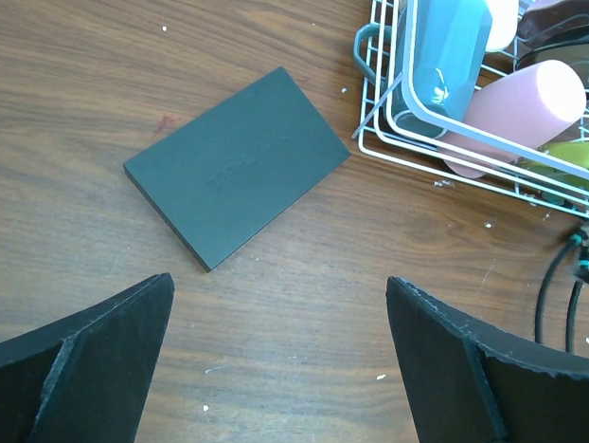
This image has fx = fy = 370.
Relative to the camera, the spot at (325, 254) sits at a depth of 13 in.
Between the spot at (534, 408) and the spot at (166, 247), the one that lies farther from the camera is the spot at (166, 247).
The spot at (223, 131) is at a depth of 12 in.
